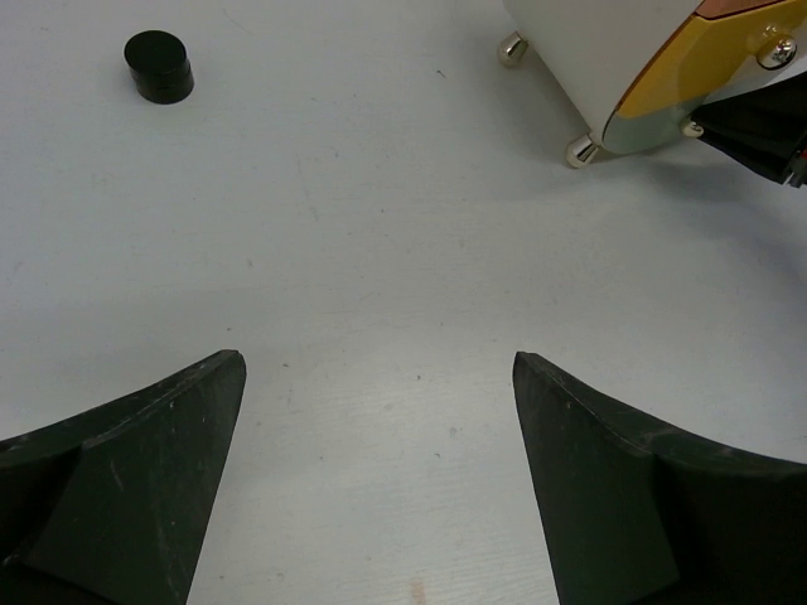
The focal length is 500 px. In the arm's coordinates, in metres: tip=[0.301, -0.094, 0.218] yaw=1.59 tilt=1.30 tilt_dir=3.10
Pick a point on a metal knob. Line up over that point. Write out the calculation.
Metal knob: at (777, 53)
Going straight down, the gripper lands at: (326, 449)
Error right in the image: about 0.272 m
Error up in the image: about 0.243 m
Image right, in the arm's axes = (cos(yaw), sin(yaw)) = (cos(1.59), sin(1.59)) = (-0.019, 1.000)
Image up, in the arm's axes = (-sin(yaw), cos(yaw)) = (-1.000, -0.019)
Move = error right * image right + error up * image up = 0.272 * (-0.019, 1.000) + 0.243 * (-1.000, -0.019) = (-0.248, 0.267) m
Target = tip + move = (0.301, -0.094) + (-0.248, 0.267) = (0.053, 0.173) m
Distance to move = sqrt((-0.248)^2 + 0.267^2) = 0.364 m
Lined up to begin with (within 0.02 m)? 0.364 >= 0.02, so no
